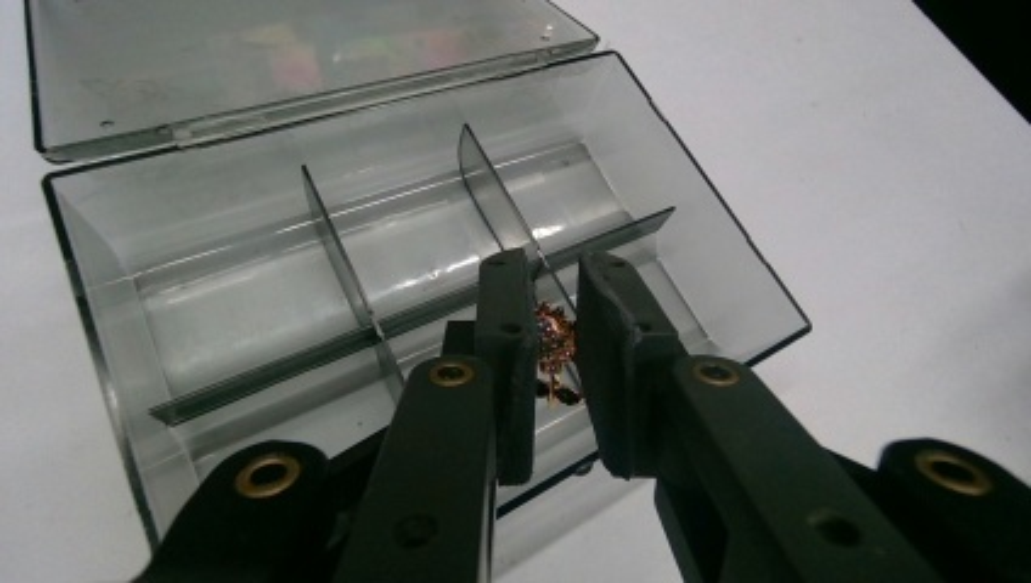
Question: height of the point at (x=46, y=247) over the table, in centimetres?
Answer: about 0.0 cm

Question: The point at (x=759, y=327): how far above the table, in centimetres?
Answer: about 2.7 cm

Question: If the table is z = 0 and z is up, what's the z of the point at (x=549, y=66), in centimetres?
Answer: about 4.2 cm

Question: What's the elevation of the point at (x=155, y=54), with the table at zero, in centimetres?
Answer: about 2.1 cm

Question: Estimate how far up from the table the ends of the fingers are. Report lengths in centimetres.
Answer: about 7.2 cm

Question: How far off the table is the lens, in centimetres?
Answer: about 17.3 cm

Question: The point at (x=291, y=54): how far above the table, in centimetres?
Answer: about 2.7 cm

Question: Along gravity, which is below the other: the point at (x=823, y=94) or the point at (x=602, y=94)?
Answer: the point at (x=823, y=94)

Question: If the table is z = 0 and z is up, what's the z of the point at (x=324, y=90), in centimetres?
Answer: about 4.0 cm

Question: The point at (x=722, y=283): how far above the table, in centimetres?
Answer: about 2.5 cm

